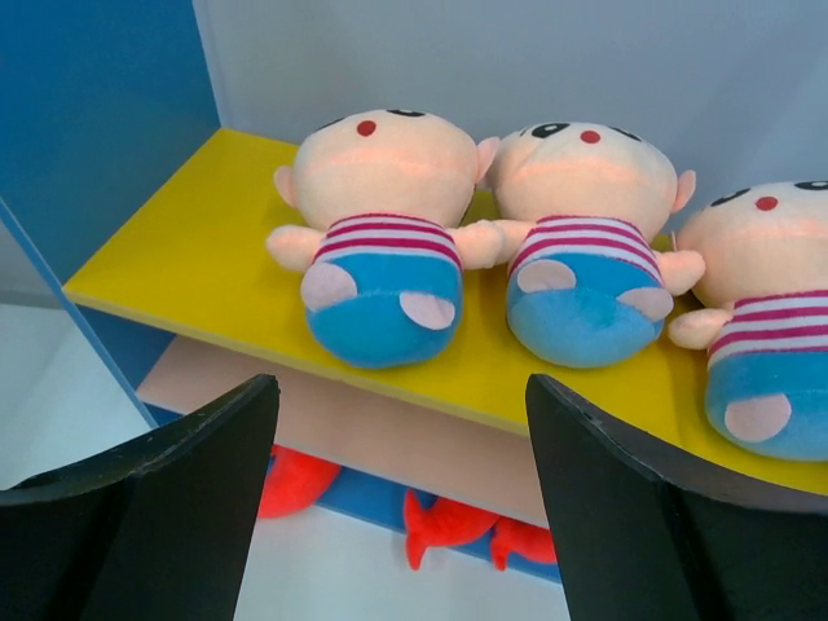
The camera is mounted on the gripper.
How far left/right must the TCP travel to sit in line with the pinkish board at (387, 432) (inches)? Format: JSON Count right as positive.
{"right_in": -0.7}

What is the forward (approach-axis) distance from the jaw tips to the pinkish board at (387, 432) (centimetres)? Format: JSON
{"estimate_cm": 11.3}

